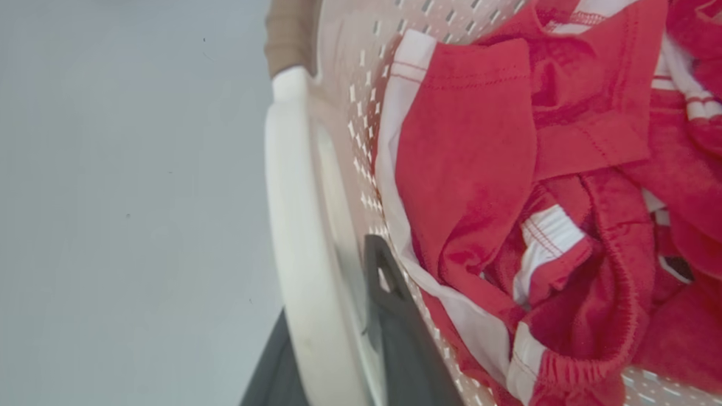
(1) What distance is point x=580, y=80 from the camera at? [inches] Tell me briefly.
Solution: The camera is 5.7 in from point x=580, y=80.
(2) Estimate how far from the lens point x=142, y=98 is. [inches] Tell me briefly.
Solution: Somewhere near 7.9 in.
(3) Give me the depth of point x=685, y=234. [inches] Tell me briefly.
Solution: Its depth is about 5.9 in.
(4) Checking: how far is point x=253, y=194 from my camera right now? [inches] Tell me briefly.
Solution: The depth is 7.8 in.
